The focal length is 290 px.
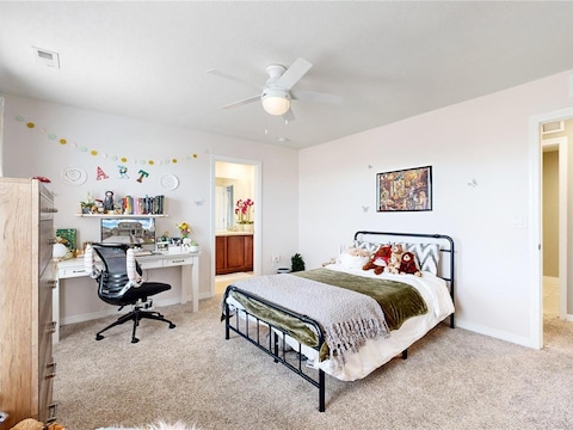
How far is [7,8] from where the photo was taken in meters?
1.99

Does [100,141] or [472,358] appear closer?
[472,358]

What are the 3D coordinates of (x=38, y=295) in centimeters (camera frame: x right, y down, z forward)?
(-92, 30, 119)

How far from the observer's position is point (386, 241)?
158 inches

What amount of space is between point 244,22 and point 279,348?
8.76ft

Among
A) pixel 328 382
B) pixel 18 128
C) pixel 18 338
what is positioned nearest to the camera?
pixel 18 338

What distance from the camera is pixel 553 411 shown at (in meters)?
1.78

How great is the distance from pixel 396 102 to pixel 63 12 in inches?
115

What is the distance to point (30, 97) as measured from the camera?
350 centimetres

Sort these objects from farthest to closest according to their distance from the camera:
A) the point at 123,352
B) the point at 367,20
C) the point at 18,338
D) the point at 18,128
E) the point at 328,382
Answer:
the point at 18,128
the point at 123,352
the point at 328,382
the point at 367,20
the point at 18,338

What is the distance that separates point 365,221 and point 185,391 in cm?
311

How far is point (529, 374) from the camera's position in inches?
86.3

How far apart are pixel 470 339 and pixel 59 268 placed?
431 centimetres

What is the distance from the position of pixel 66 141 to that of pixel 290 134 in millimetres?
2833

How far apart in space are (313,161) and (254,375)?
12.5 ft

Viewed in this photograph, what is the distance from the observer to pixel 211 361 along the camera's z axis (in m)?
2.64

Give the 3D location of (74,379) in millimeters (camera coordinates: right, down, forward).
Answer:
(-1638, 1282, 2451)

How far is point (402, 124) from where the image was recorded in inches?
152

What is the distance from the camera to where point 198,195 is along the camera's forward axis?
4.54m

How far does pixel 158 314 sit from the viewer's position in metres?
3.51

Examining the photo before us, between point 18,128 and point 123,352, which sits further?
point 18,128

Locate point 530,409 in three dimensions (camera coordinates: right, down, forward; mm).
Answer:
(1627, 1290, 1812)

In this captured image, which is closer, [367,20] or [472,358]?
[367,20]
